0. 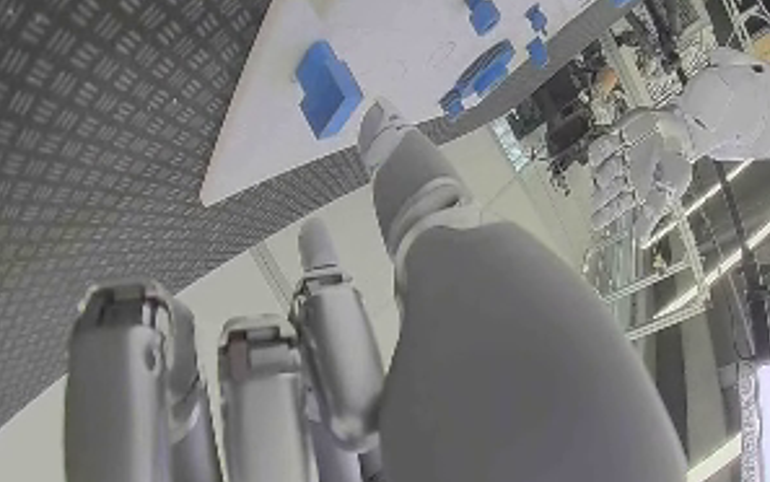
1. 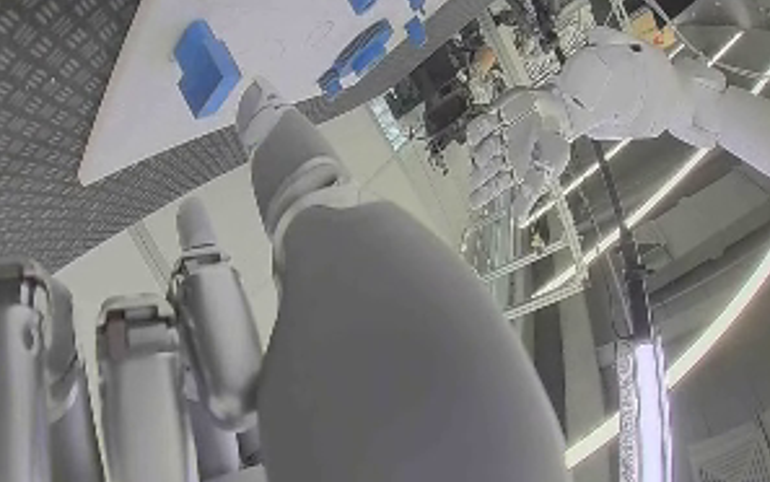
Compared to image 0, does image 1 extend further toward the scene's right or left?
right
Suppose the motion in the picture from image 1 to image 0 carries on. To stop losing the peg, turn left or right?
right
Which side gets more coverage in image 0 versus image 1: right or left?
left
